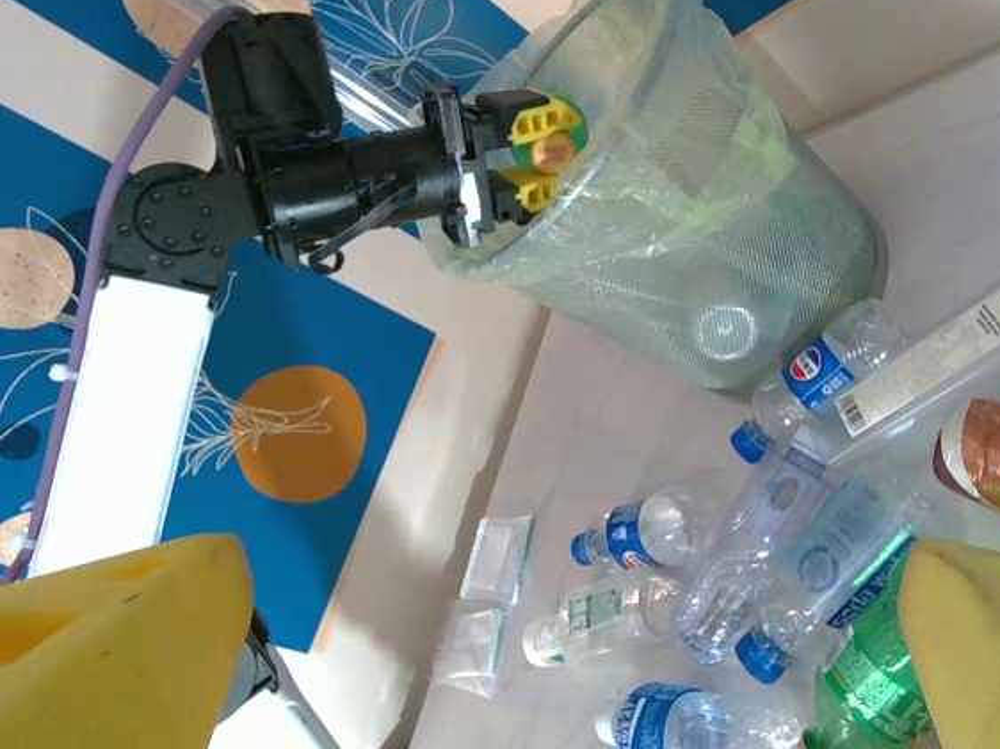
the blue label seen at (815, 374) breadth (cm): 4.2
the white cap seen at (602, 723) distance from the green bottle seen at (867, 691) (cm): 22.1
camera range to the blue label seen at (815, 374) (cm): 50.3
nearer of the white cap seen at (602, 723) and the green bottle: green bottle
